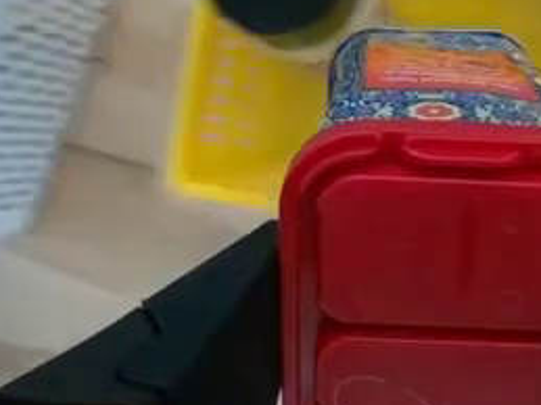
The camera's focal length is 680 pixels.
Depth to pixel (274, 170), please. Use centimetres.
28.8
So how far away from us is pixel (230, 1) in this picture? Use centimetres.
17.8
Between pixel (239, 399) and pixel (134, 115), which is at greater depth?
pixel (134, 115)
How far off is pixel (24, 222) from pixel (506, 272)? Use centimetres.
27.1
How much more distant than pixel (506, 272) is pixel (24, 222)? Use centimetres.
23.7
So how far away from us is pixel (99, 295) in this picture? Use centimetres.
32.3
